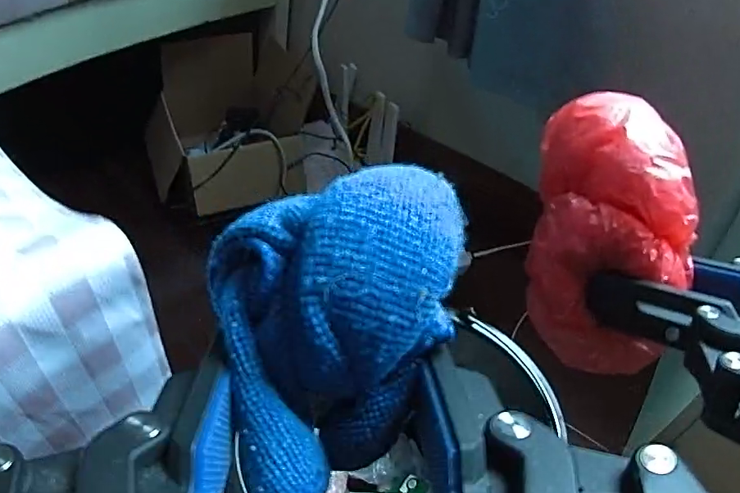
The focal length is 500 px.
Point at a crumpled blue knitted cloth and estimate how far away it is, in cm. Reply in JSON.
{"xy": [341, 301], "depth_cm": 9.2}
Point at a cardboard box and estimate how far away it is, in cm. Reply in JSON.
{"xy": [218, 154], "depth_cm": 78.3}
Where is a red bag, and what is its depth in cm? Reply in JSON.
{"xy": [611, 219], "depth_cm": 14.4}
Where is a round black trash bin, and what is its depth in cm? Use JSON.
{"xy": [537, 391], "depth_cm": 33.2}
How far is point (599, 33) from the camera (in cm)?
49.4
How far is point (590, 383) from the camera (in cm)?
60.9
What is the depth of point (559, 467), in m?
0.07
